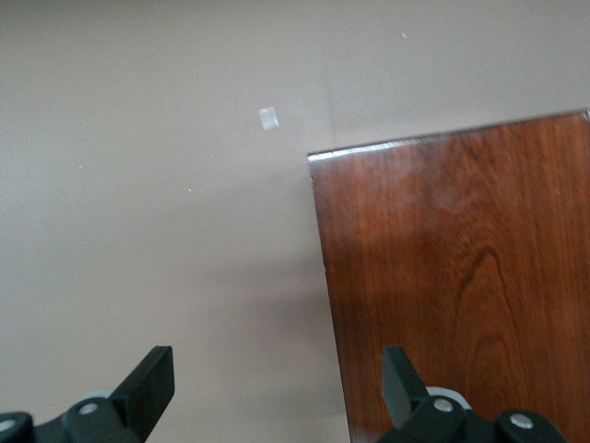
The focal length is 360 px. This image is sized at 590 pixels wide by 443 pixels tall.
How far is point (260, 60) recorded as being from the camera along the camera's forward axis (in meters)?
0.532

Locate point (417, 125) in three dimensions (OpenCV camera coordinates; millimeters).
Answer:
(177, -149, 528)

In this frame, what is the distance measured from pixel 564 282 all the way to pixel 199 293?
48.9cm

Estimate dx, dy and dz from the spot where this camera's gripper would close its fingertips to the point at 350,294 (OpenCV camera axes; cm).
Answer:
(6.3, 0.6, 19.0)

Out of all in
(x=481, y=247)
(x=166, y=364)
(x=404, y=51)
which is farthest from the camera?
(x=404, y=51)

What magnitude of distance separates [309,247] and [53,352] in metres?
0.489

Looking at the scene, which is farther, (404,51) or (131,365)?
(131,365)

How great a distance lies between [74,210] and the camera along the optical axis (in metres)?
0.584

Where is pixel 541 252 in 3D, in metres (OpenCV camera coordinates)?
(0.231, 0.025, 0.335)

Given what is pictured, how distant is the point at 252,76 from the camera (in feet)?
1.756

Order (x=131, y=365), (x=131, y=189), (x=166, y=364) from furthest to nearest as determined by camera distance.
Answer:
(x=131, y=365)
(x=131, y=189)
(x=166, y=364)

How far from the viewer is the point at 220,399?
0.610 m

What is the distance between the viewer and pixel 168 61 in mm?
541

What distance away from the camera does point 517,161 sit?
326 millimetres

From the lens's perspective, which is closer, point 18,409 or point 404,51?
point 404,51

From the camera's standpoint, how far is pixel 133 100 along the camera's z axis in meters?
0.553

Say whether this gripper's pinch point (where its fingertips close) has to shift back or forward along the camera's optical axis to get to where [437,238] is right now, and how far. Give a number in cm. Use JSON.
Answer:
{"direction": "forward", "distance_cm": 17.6}

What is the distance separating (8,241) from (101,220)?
0.564 feet

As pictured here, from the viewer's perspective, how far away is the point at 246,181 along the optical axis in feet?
1.829

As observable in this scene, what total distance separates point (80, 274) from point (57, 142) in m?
0.219

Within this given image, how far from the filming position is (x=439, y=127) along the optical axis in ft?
1.728

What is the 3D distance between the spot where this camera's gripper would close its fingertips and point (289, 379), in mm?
474

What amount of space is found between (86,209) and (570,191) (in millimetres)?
651

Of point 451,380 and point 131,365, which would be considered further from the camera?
point 131,365

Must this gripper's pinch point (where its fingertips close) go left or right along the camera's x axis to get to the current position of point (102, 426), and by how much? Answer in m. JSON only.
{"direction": "left", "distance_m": 0.044}

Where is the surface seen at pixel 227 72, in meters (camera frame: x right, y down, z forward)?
(-0.107, -0.231, 0.537)

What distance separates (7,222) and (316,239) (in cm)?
51.8
